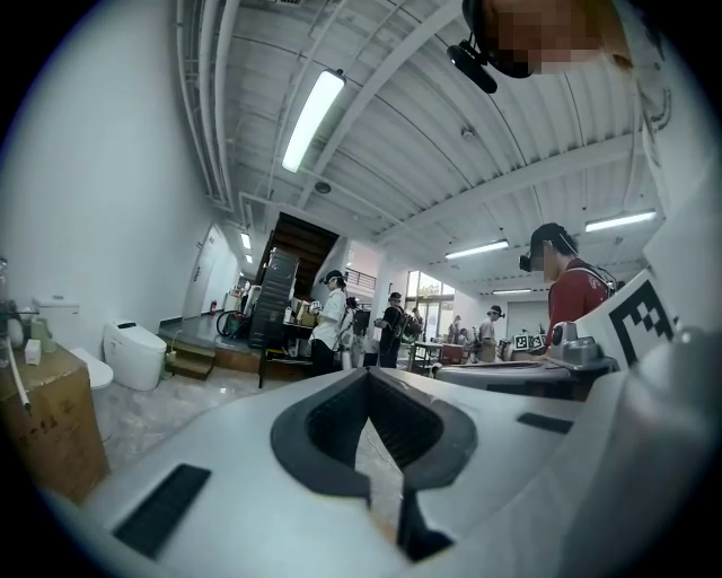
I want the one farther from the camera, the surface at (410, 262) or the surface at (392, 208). surface at (410, 262)
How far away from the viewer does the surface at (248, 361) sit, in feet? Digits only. 6.6
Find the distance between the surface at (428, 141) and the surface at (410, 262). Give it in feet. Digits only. 9.0
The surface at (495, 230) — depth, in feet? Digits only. 7.7
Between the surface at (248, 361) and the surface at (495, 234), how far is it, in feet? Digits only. 14.3
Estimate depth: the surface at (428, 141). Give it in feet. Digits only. 4.3
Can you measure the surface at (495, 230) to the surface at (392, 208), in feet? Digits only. 5.9
